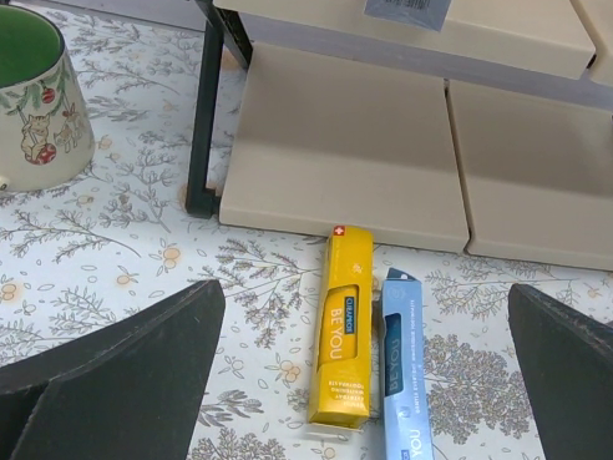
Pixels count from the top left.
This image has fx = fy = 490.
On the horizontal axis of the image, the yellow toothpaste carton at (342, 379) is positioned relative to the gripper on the left.
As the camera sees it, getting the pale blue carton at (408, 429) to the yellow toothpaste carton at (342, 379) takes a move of 4.6 centimetres left, 3.0 centimetres up and 1.3 centimetres forward.
